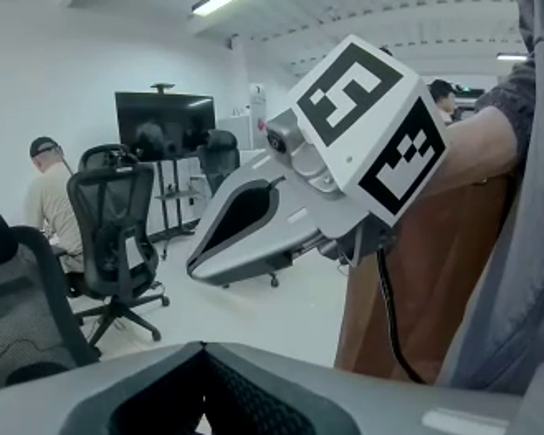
Along the viewing direction, how far away is pixel 172,32 (centimeters)? Round it. Don't use digits.
two hundred sixty-eight centimetres
Distance to pixel 147,66 exceeds distance to pixel 412,260 by how much (centimeters)? Round it. Don't use digits.
one hundred eighty-nine centimetres
Is the camera more than 120 centimetres away from pixel 273,286? (yes/no)
yes
Distance from camera to pixel 81,204: does it exceed 48 centimetres? (yes/no)
yes
